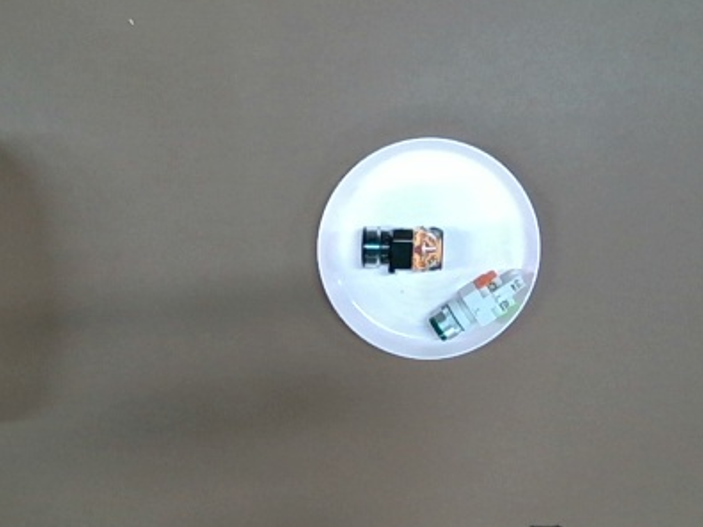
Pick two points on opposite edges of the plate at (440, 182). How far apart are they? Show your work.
True size ≈ 18.6 cm
Opposite edges: (317, 248), (540, 248)
Size in the image = 540 − 317 = 223 px
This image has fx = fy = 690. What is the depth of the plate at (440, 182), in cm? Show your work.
Depth = focal length × true size / size in the image = 690 × 18.6 / 223 = 57.6 cm
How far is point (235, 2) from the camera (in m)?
0.563
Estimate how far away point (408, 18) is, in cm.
56.0
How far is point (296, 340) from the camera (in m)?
0.610
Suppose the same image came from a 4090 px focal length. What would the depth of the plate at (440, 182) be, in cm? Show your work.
Depth = focal length × true size / size in the image = 4090 × 18.6 / 223 = 341.1 cm
